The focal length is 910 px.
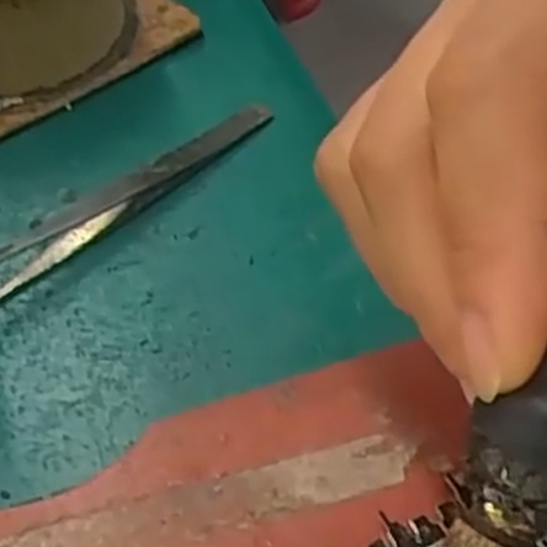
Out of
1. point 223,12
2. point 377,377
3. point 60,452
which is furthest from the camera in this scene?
point 223,12

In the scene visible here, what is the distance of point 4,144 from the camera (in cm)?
30.4

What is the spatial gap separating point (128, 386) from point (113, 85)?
127 mm

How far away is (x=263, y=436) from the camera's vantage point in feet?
0.624

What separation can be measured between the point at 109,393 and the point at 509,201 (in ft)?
0.484

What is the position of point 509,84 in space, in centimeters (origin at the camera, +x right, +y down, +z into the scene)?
(3.1, -2.5, 12.2)

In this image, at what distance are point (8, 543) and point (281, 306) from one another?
112 mm

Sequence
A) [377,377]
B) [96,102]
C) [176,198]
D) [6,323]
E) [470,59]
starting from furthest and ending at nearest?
[96,102] > [176,198] > [6,323] > [377,377] > [470,59]

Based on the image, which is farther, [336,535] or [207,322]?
[207,322]

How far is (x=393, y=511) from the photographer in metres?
0.178

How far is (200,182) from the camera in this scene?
293 mm

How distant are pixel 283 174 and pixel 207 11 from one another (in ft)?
0.313

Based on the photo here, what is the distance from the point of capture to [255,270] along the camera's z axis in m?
0.272

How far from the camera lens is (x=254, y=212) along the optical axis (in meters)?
0.286

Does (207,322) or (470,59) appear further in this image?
(207,322)

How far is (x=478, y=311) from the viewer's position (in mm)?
129

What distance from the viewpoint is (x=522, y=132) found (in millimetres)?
123

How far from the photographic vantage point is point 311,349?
0.835 ft

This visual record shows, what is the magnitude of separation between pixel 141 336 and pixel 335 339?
54 millimetres

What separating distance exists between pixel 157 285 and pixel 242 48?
0.388 ft

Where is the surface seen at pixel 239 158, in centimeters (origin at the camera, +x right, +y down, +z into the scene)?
(-1.1, -3.8, 30.2)

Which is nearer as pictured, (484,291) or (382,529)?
(484,291)

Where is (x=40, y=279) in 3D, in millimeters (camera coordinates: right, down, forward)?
(-69, 2, 267)
